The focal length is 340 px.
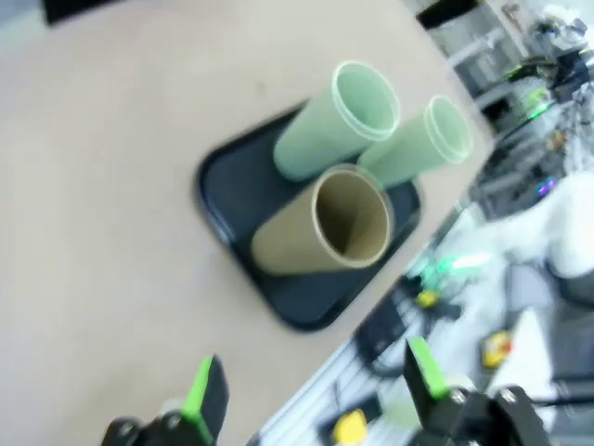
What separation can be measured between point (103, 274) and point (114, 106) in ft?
0.655

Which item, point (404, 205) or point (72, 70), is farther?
point (404, 205)

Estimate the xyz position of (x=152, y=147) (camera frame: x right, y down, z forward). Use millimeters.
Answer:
(-168, -96, 368)

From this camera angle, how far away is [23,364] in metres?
0.246

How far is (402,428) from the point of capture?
637 millimetres

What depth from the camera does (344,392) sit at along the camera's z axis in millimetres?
596

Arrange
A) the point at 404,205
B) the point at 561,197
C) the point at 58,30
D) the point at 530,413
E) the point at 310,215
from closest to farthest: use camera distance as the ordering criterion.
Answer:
the point at 530,413, the point at 310,215, the point at 58,30, the point at 404,205, the point at 561,197

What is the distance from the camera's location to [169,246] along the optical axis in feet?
1.174

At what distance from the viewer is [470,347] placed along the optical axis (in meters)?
0.821

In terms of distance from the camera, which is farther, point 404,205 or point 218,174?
point 404,205

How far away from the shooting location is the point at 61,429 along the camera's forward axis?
247 mm

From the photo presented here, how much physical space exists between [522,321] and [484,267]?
0.351 metres

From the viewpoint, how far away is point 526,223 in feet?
2.200

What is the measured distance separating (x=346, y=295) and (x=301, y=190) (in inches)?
6.16

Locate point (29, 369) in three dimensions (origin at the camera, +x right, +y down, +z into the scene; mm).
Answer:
(-274, 145, 248)

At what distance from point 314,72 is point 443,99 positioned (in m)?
0.218

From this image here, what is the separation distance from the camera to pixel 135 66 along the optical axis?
1.218 feet
